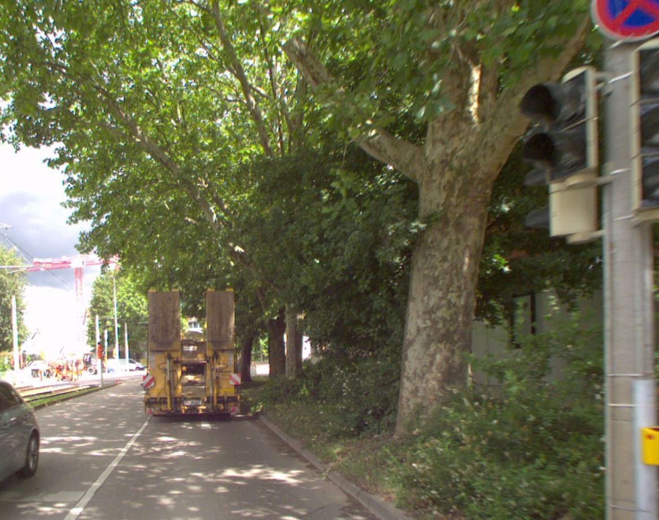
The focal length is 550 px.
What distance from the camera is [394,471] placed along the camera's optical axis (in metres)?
4.82

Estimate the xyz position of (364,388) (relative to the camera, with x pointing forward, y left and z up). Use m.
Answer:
(8.61, -0.51, -1.94)

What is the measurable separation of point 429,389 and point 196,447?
178 inches

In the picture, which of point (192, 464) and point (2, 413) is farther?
point (192, 464)

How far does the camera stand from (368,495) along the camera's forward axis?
217 inches

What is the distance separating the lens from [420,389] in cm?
718

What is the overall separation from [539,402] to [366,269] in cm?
382

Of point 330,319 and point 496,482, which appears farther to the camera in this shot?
point 330,319

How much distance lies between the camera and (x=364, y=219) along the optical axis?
24.4 feet

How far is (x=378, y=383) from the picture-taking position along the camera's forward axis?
8281 mm

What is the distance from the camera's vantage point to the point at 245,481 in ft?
21.8

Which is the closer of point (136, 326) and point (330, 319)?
point (330, 319)

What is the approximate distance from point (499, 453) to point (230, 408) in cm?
978

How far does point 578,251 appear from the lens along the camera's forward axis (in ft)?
25.8

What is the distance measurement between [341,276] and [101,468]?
4.50 metres

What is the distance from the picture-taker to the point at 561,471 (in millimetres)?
4413

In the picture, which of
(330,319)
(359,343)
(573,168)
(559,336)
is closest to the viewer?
(573,168)

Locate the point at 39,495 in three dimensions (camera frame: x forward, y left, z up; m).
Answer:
(5.26, 3.18, -2.55)

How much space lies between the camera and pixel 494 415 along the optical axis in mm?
5757

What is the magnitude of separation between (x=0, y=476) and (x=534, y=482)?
5238 mm

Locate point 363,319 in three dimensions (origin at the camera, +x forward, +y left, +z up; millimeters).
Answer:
(9197, -476, -964)

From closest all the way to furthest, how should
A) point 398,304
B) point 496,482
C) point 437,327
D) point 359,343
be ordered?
1. point 496,482
2. point 437,327
3. point 398,304
4. point 359,343

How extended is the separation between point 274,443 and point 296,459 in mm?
1859
